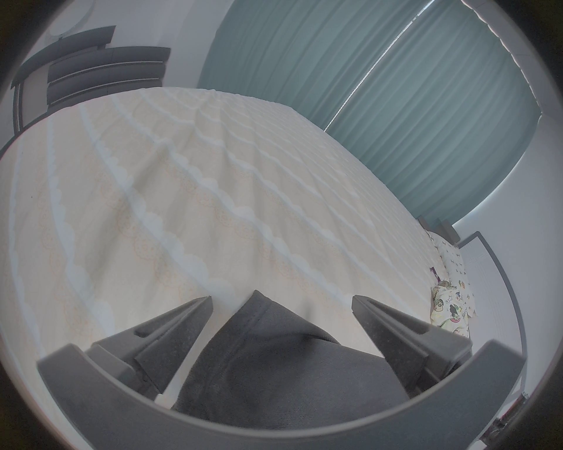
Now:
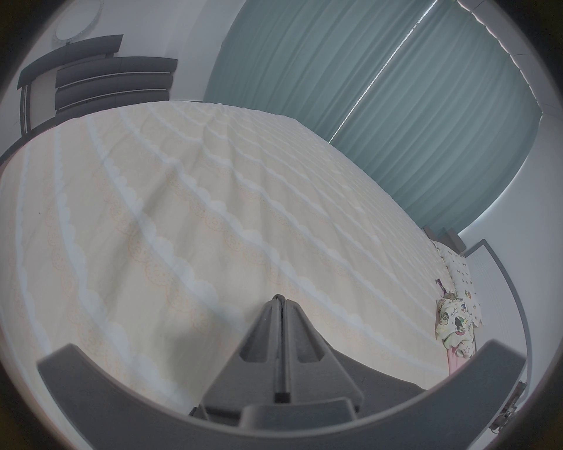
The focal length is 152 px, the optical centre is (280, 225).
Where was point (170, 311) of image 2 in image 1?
[158, 286]
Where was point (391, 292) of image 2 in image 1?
[386, 275]
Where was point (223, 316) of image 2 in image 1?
[213, 292]
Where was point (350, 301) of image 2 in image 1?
[345, 280]
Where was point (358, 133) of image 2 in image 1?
[353, 122]
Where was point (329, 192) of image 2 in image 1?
[323, 176]
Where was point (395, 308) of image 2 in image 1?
[390, 291]
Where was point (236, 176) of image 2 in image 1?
[229, 156]
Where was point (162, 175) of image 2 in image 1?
[154, 154]
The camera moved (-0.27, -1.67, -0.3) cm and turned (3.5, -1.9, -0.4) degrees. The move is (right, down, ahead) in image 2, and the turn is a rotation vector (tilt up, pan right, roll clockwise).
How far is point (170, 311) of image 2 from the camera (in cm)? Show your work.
Same point in image 1: (158, 286)
Lens distortion: too large to triangulate
Depth ≈ 9.2 cm
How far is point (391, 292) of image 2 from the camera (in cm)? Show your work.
Same point in image 1: (386, 275)
Lens distortion: too large to triangulate
Depth ≈ 23.8 cm
